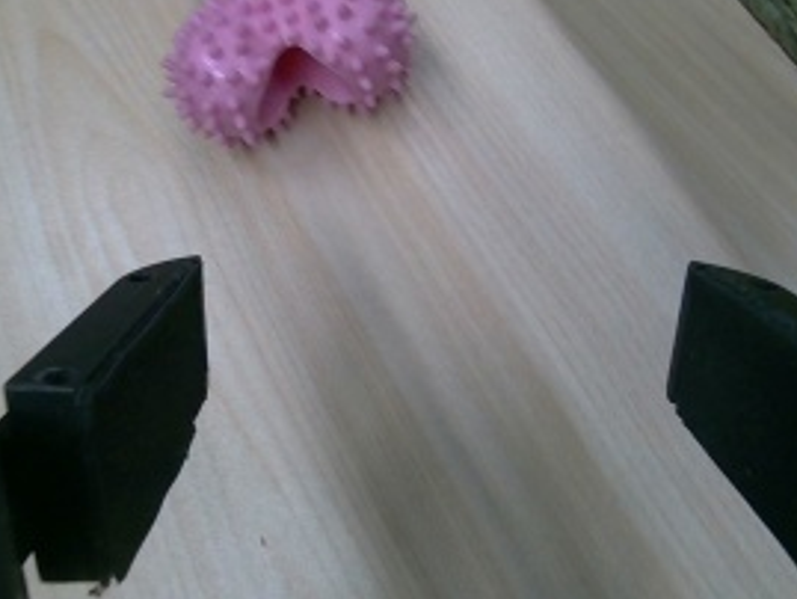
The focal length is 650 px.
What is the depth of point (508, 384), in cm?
14.2
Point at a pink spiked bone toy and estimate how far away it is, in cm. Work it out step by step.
Position in the image: (300, 28)
Edge pixels: (194, 17), (410, 17)
Size in pixels = 410 - 194 = 216 px
True size: about 4.9 cm
Depth = focal length * true size / size in pixels = 650 * 4.9 / 216 = 14.7 cm
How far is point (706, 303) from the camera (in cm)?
8.7
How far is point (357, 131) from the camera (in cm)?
16.3
